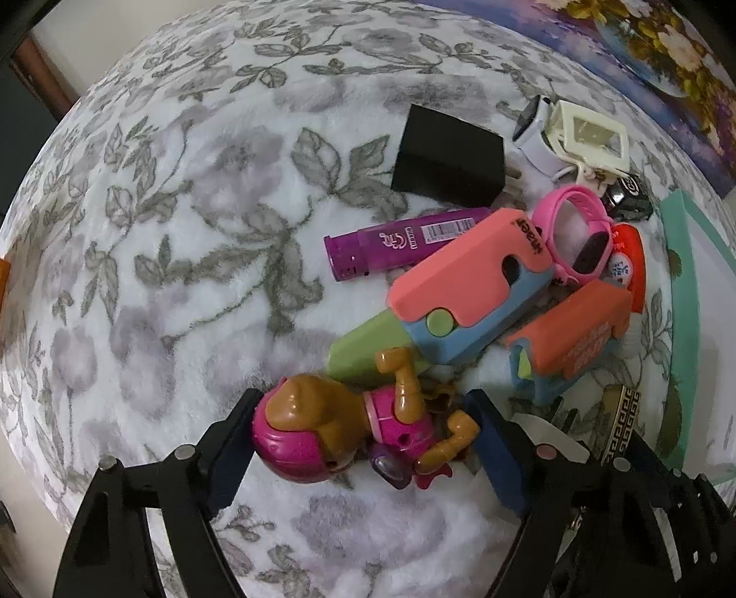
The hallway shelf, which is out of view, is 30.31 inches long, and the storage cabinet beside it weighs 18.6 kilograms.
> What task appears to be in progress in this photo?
Gripping a toy figure
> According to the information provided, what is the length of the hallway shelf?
The hallway shelf is stated to be 30.31 inches long.
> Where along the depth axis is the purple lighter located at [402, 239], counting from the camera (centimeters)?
12.3 centimeters
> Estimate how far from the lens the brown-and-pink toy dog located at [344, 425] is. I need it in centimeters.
8.5 centimeters
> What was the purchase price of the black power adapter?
The photo does not show what the power adapter cost, so its price cannot be determined.
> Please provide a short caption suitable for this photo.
A gripper closes around a small toy beside assorted objects on a floral-patterned fabric.
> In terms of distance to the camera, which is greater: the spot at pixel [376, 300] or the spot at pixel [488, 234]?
the spot at pixel [376, 300]
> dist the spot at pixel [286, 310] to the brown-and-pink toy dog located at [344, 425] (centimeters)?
6.0 centimeters
